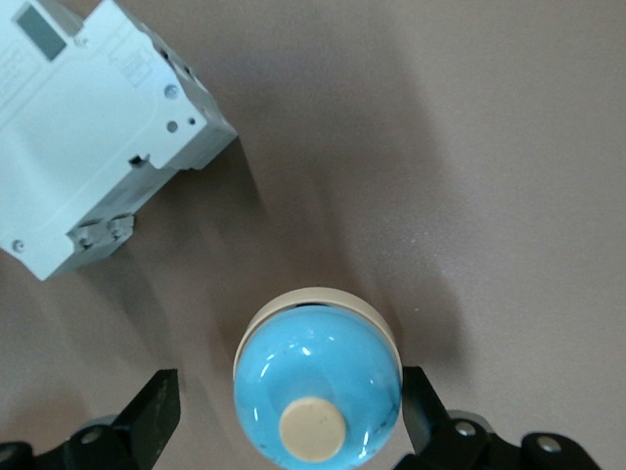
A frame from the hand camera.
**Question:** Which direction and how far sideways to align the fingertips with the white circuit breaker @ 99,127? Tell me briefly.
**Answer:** Close to 0.051 m to the left.

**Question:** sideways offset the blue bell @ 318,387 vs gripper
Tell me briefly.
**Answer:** Looks like 0.011 m to the right.

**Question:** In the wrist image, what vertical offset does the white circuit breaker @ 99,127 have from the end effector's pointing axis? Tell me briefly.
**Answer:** Go 0.097 m up.

